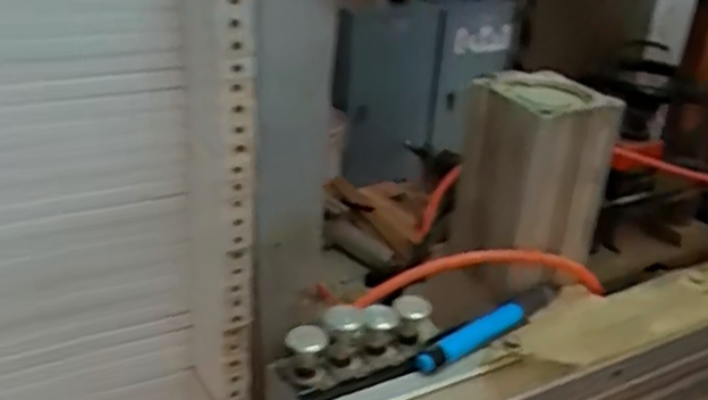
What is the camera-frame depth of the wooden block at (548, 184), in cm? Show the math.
Edges: (510, 71), (510, 295)
Real span parallel to the image plane ~ 13.0 cm
Span in the image = 295 - 71 = 224 px
Focal length ~ 760 px
Distance from the camera = focal length * real span / span in the image = 760 * 13.0 / 224 = 44.1 cm
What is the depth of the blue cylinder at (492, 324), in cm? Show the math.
Edges: (415, 367), (554, 291)
Real span parallel to the image plane ~ 8.6 cm
Span in the image = sqrt((554 - 415)**2 + (367 - 291)**2) = 158 px
Distance from the camera = focal length * real span / span in the image = 760 * 8.6 / 158 = 41.4 cm
